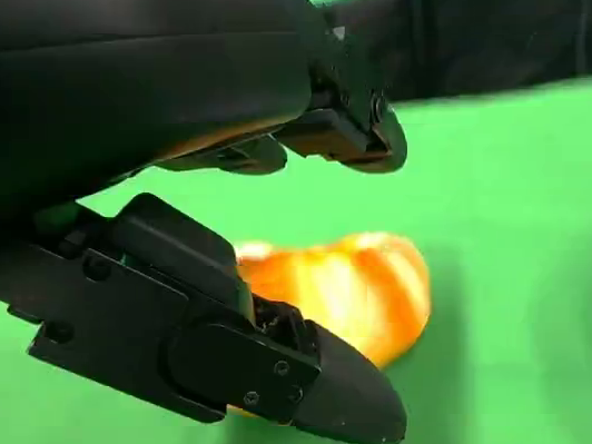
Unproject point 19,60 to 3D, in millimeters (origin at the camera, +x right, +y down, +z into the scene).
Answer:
(-34, -20, 56)

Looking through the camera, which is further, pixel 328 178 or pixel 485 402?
pixel 328 178

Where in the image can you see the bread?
(347, 292)

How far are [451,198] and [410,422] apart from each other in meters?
0.157

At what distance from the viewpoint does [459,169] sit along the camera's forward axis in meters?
0.297

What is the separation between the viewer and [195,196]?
384 mm

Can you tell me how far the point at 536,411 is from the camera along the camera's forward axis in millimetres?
139

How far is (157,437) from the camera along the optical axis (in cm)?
17.3

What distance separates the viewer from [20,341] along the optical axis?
260mm

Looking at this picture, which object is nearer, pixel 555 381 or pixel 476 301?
pixel 555 381

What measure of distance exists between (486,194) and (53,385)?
0.258 metres

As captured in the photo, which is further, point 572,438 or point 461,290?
point 461,290

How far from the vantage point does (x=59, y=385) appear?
0.709ft

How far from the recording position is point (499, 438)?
0.440ft

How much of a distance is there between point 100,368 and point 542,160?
287 millimetres

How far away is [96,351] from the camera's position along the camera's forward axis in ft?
0.272

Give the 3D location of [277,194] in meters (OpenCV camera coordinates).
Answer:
(-0.014, -0.021, 0.342)

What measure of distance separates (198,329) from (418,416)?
0.100 m
